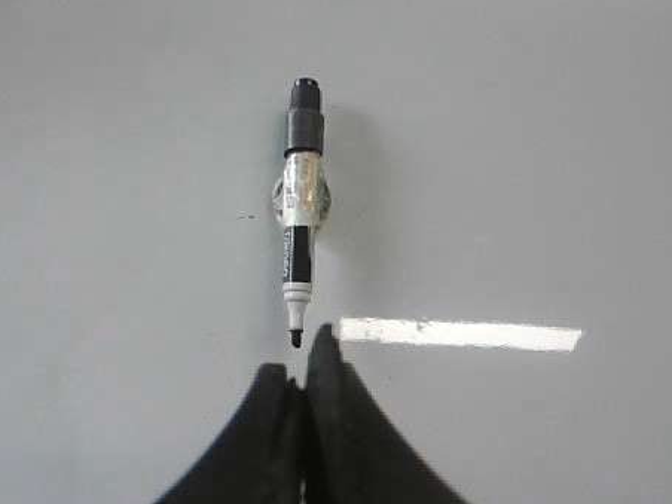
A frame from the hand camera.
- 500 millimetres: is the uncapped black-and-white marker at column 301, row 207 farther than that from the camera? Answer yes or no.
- no
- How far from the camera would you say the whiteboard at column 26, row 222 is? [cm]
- approximately 36.9 centimetres
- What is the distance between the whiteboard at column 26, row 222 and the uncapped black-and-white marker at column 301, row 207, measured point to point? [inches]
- approximately 5.6 inches
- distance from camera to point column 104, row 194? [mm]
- approximately 375 millimetres
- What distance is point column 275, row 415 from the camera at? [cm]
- approximately 9.3 centimetres
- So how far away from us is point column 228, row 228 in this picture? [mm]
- approximately 378 millimetres
